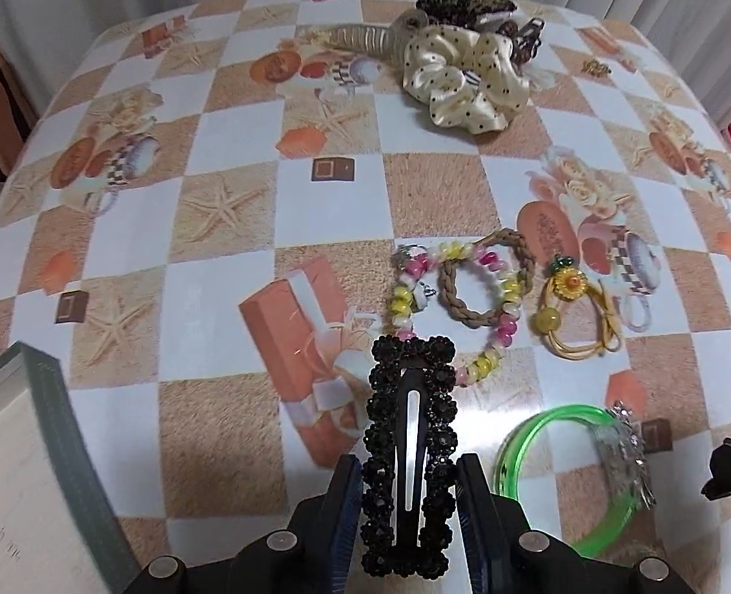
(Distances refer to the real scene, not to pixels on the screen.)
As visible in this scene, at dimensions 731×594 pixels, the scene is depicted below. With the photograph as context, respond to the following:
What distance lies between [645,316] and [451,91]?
0.553 ft

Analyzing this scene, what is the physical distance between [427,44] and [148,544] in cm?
29.9

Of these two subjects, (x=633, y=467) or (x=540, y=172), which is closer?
(x=633, y=467)

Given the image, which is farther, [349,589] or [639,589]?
[349,589]

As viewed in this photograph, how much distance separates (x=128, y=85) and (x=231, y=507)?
327 millimetres

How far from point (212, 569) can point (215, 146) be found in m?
0.225

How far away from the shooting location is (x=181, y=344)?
0.171 meters

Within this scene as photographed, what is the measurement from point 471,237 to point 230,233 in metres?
0.123

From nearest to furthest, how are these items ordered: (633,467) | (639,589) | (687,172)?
(639,589) → (633,467) → (687,172)

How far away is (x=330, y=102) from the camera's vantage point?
0.789ft

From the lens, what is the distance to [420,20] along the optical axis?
25.6 cm

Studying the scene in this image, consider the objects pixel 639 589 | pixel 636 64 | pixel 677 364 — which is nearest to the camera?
pixel 639 589

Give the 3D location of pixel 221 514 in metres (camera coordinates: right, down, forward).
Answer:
(-0.063, 0.087, 0.141)

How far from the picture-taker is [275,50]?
0.271 metres

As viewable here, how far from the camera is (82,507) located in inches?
5.33

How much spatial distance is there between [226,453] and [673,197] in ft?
1.096

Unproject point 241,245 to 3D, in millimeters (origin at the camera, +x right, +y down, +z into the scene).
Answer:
(-62, -27, 192)

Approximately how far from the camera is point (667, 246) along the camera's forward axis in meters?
0.209

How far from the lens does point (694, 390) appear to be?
0.553 ft

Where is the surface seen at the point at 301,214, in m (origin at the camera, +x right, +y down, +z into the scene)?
(-0.033, -0.043, 0.201)

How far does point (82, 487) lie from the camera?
14.0 cm

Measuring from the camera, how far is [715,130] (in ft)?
0.907

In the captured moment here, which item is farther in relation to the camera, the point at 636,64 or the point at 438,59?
the point at 636,64
